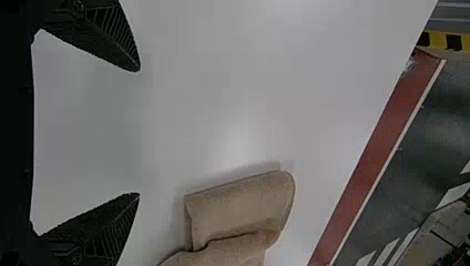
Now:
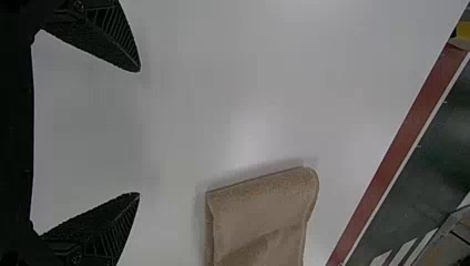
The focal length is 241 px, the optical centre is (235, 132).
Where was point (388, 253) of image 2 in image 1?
[373, 253]
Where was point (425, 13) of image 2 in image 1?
[390, 26]
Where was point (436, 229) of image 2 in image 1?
[417, 229]
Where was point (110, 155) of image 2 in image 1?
[87, 161]
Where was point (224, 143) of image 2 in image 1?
[201, 148]
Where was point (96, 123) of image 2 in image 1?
[74, 130]
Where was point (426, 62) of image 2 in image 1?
[394, 71]
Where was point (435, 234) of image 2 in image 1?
[416, 234]
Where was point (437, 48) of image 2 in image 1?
[403, 57]
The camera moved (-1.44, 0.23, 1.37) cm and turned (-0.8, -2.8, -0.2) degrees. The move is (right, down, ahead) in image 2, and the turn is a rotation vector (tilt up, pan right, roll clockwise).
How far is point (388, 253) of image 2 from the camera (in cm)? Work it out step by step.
Same point in image 1: (373, 253)
Lens distortion: small
With the camera's turn undone = (373, 253) rotated by (0.8, 2.8, 0.2) degrees = (388, 253)
Shift in x = 388 - 388 = 0 px, too small to triangulate
Depth by eye ≈ 416.7 cm
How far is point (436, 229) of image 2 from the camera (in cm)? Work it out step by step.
Same point in image 1: (417, 229)
Lens distortion: small
With the camera's turn undone = (417, 229) rotated by (0.8, 2.8, 0.2) degrees = (435, 230)
Shift in x = 435 - 436 = -1 px, too small to triangulate
Depth by eye ≈ 514.1 cm
